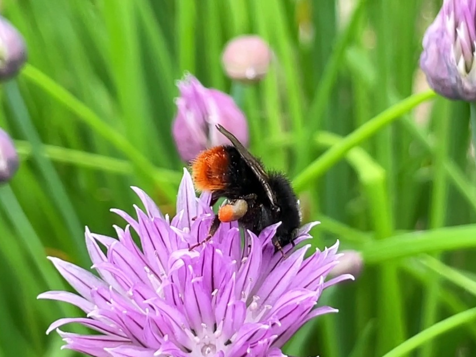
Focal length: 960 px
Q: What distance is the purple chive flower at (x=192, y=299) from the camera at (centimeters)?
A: 13.5
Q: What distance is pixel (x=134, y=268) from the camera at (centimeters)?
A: 13.9
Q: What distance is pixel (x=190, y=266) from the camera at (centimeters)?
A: 13.3
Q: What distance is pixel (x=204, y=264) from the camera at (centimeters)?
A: 13.6
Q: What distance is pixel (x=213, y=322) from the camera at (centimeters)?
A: 13.6
